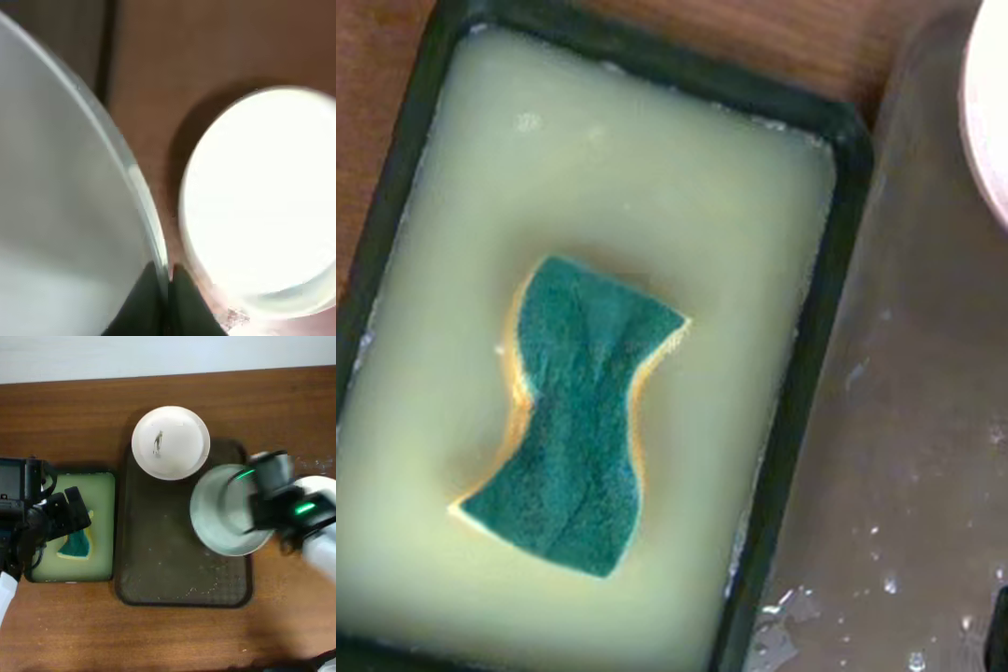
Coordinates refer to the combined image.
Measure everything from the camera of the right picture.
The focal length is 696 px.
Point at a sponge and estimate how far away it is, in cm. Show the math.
Pixel: (576, 417)
Opposite edges: (537, 554), (618, 283)
Size in pixels = √((618 − 537)² + (554 − 283)²) = 283 px
Physical size ≈ 12.1 cm
Depth = focal length × physical size ÷ size in pixels = 696 × 12.1 ÷ 283 = 29.8 cm
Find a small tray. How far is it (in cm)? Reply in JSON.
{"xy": [789, 451], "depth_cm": 32.4}
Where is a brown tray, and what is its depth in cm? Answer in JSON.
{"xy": [949, 577], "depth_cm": 33.4}
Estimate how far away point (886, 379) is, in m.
0.334
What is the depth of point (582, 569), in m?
0.294
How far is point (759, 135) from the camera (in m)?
0.330
